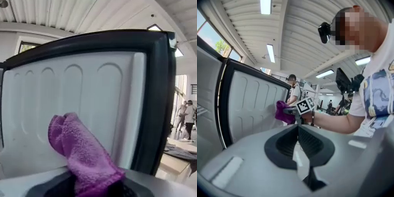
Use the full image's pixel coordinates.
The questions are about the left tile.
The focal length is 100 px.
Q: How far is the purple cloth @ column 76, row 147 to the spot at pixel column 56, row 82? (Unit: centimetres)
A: 12.0 cm
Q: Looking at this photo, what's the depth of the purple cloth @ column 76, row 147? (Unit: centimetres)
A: 8.7 cm
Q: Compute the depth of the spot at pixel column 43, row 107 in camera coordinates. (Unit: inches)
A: 6.8 in
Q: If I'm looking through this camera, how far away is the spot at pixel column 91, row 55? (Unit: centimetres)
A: 14.6 cm
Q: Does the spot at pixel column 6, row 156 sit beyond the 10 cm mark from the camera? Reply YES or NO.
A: YES
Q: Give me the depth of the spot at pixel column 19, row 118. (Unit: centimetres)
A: 20.0 cm
